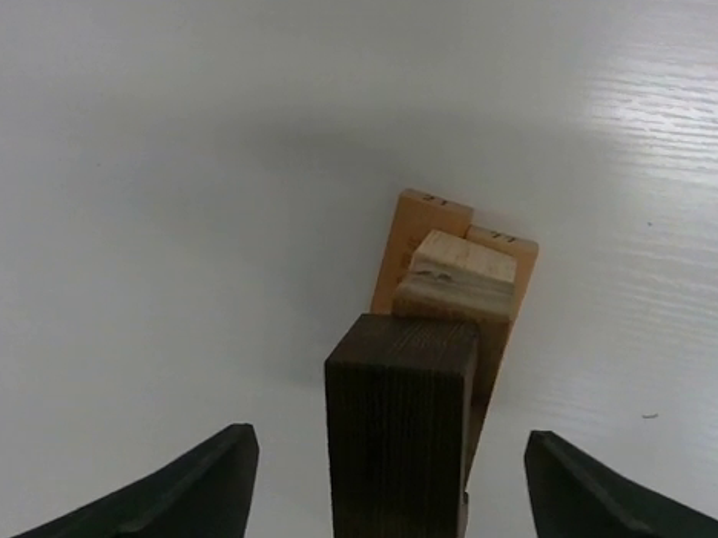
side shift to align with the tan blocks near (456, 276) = Right by 2 centimetres.
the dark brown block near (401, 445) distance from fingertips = 2 centimetres.
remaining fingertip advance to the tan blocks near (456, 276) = 4 centimetres.
